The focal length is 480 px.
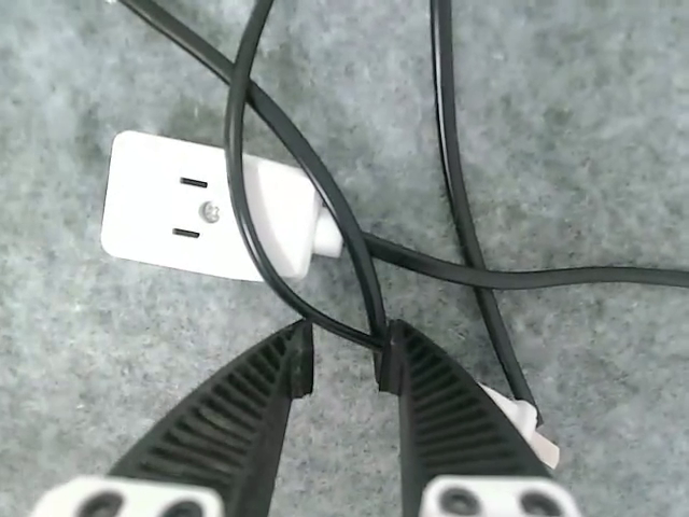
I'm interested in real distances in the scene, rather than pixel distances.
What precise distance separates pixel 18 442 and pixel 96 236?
0.067 meters

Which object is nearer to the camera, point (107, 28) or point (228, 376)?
point (228, 376)

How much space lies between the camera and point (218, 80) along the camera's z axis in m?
0.127

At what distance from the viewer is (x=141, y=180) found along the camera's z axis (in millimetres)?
113

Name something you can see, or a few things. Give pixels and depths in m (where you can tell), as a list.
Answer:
- white outlet socket [184, 210]: 0.114 m
- black cord [371, 292]

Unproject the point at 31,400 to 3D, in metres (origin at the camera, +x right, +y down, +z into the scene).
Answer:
(-0.094, 0.041, 0.141)

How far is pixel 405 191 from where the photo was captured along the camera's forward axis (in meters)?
0.135

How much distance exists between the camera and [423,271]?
0.430 feet

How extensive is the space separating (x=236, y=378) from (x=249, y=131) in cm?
6.5

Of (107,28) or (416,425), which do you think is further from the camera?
(107,28)

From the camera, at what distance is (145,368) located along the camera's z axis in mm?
141

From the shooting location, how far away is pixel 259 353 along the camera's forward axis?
111 millimetres

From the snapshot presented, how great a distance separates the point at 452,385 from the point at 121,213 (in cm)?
8.5

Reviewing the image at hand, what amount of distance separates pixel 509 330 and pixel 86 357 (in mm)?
123

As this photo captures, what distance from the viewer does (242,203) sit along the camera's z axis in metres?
0.111

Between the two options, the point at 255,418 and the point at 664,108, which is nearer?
the point at 255,418

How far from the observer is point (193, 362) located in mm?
141

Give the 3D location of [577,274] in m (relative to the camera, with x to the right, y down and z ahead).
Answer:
(0.064, 0.004, 0.140)
